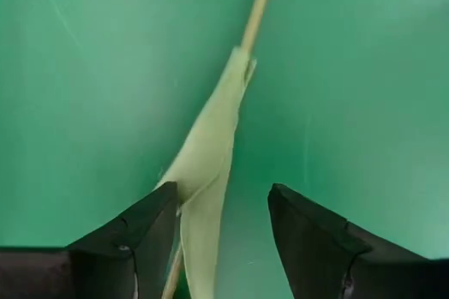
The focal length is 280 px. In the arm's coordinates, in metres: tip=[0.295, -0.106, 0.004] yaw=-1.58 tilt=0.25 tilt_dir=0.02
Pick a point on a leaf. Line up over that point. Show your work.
Leaf: at (206, 176)
Spot straight below the gripper: (218, 188)
Gap right in the image ≈ -0.006 m
Gap up in the image ≈ 0.006 m
Image right, in the arm's axes = (cos(yaw), sin(yaw)) = (cos(-1.58), sin(-1.58)) = (-0.009, -1.000)
Image up, in the arm's axes = (-sin(yaw), cos(yaw)) = (1.000, -0.009)
Move = gap right × image right + gap up × image up = -0.006 × (-0.009, -1.000) + 0.006 × (1.000, -0.009) = (0.006, 0.006) m
Target = tip + move = (0.295, -0.106) + (0.006, 0.006) = (0.301, -0.100) m
Distance to move = √(0.006² + 0.006²) = 0.008 m
Lined up before the move (within 0.02 m)? 0.008 < 0.02, so yes
